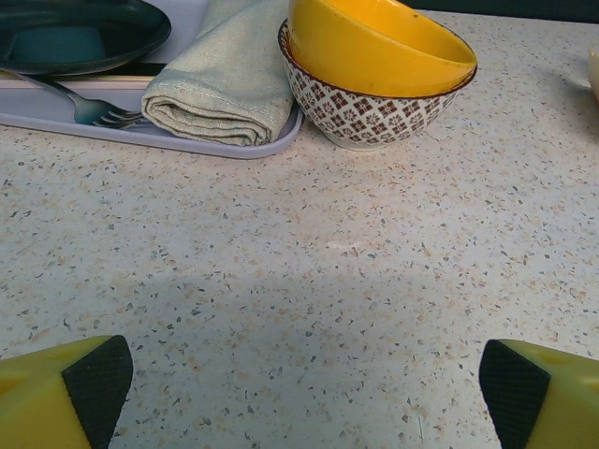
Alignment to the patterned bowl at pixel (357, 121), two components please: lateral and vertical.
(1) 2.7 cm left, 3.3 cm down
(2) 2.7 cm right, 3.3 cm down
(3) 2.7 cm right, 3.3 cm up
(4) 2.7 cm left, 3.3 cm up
(3) 2.7 cm right, 3.3 cm up
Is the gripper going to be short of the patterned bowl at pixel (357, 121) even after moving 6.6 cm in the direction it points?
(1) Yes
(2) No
(1) Yes
